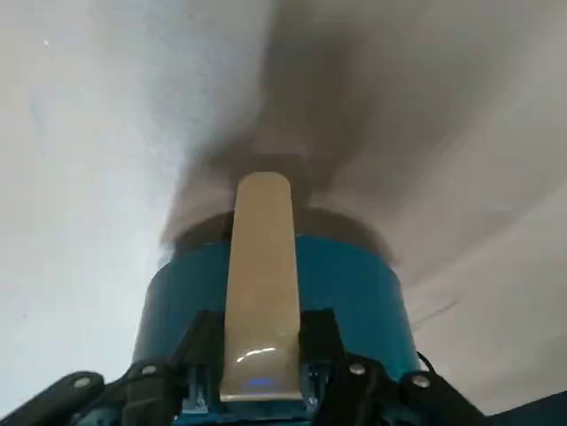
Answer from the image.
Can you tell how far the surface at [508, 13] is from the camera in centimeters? Approximately 16.3 cm.
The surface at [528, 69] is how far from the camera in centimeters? It's about 18.4 cm away.
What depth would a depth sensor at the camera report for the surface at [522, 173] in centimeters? Close to 24.0 cm.
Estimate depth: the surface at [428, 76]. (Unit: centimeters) Close to 18.5 cm.
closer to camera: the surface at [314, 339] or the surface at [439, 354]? Closer: the surface at [314, 339]
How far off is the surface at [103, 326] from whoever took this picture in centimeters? Roughly 38.9 cm.
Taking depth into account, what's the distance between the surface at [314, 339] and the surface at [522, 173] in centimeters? roughly 21.3 cm
